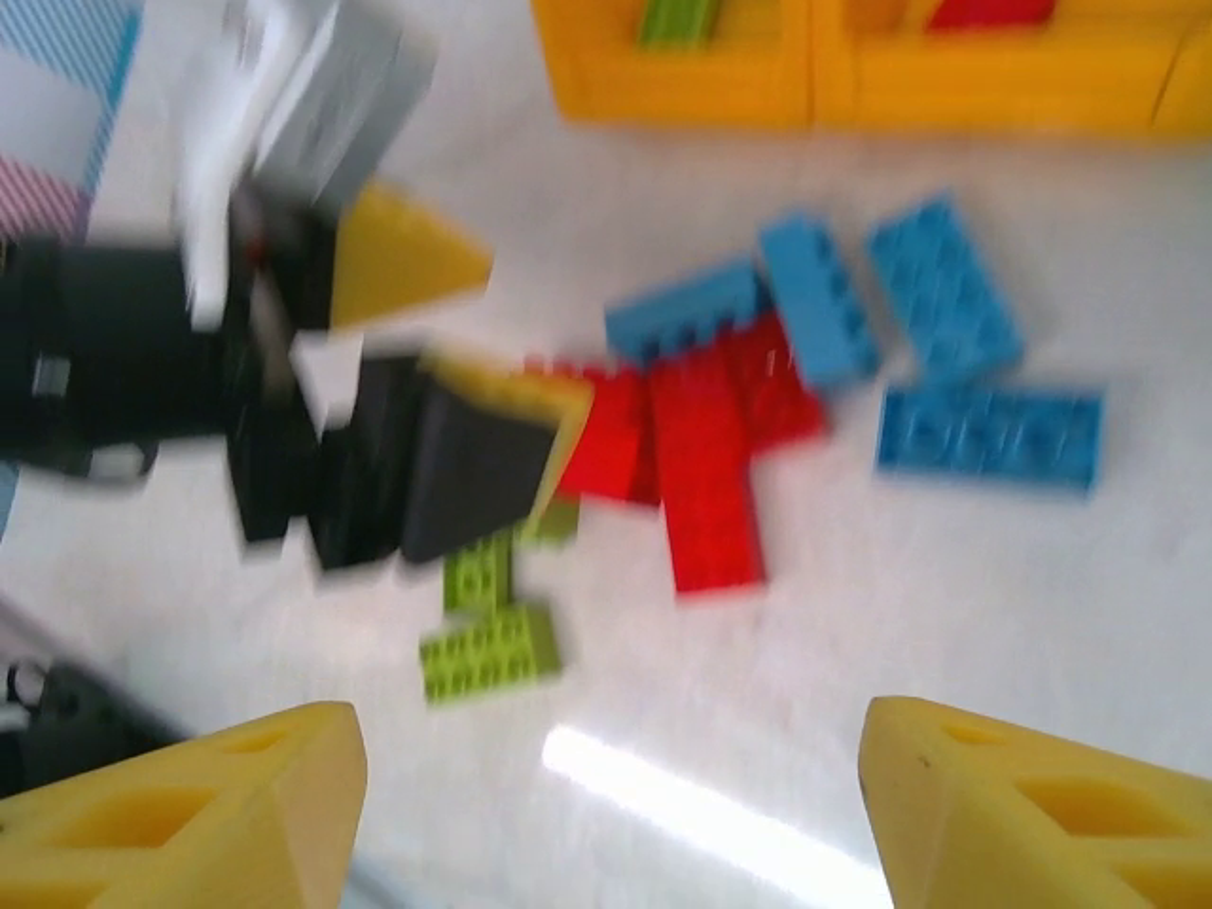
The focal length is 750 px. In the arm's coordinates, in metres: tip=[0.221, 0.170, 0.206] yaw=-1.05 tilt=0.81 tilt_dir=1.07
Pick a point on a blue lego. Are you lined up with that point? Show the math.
Blue lego: pixel (949, 303)
Going straight down, the gripper lands at: (877, 653)
Gap right in the image ≈ 0.037 m
Gap up in the image ≈ 0.116 m
Image right, in the arm's axes = (cos(yaw), sin(yaw)) = (cos(-1.05), sin(-1.05)) = (0.498, -0.867)
Image up, in the arm's axes = (-sin(yaw), cos(yaw)) = (0.867, 0.498)
Move = gap right * image right + gap up * image up = 0.037 * (0.498, -0.867) + 0.116 * (0.867, 0.498) = (0.119, 0.026) m
New position = tip + move = (0.221, 0.170) + (0.119, 0.026) = (0.340, 0.196) m
Length of the move = sqrt(0.119^2 + 0.026^2) = 0.122 m
Lined up (within 0.02 m)? 0.122 >= 0.02, so no
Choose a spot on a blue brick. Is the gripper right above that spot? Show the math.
Blue brick: pixel (1025, 436)
Going straight down, the gripper lands at: (877, 653)
Gap right in the image ≈ 0.054 m
Gap up in the image ≈ 0.068 m
Image right, in the arm's axes = (cos(yaw), sin(yaw)) = (cos(-1.05), sin(-1.05)) = (0.498, -0.867)
Image up, in the arm's axes = (-sin(yaw), cos(yaw)) = (0.867, 0.498)
Move = gap right * image right + gap up * image up = 0.054 * (0.498, -0.867) + 0.068 * (0.867, 0.498) = (0.086, -0.013) m
New position = tip + move = (0.221, 0.170) + (0.086, -0.013) = (0.307, 0.157) m
Length of the move = sqrt(0.086^2 + (-0.013)^2) = 0.087 m
Lined up (within 0.02 m)? 0.087 >= 0.02, so no
